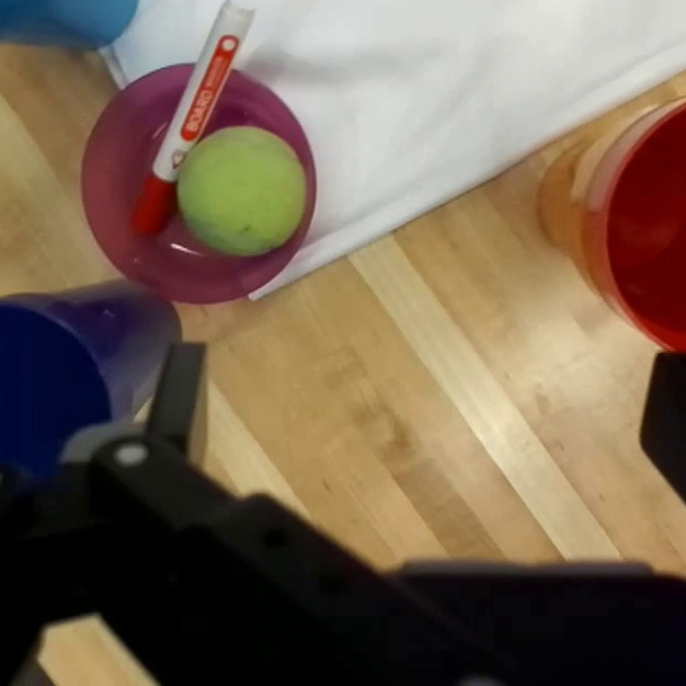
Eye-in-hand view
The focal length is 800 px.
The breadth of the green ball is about 2.5 inches.
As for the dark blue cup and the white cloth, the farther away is the white cloth.
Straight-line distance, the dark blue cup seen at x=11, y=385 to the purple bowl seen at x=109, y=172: 4.8 inches.
